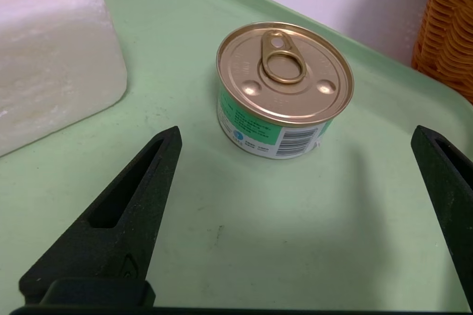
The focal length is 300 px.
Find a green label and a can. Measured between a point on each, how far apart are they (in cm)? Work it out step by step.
Green label: at (261, 131), depth: about 13.6 cm
Can: at (284, 71), depth: about 14.4 cm
Offset across the image: about 3.1 cm
Depth offset = 14.4 - 13.6 = 0.8 cm
Straight-line distance = sqrt(offset across the image^2 + depth offset^2) = sqrt(3.1^2 + 0.8^2) = 3.2 cm
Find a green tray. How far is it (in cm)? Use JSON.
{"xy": [301, 232], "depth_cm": 13.8}
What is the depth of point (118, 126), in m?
0.151
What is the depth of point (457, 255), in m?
0.086
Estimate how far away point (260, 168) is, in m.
0.152
